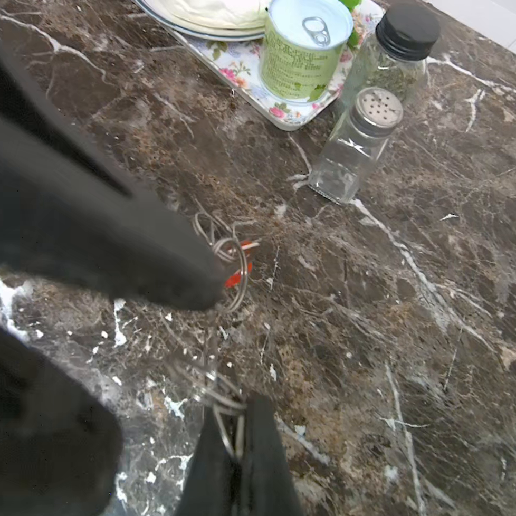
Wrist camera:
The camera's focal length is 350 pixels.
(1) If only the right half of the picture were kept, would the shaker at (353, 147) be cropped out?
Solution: no
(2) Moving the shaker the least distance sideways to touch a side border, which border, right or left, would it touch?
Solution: right
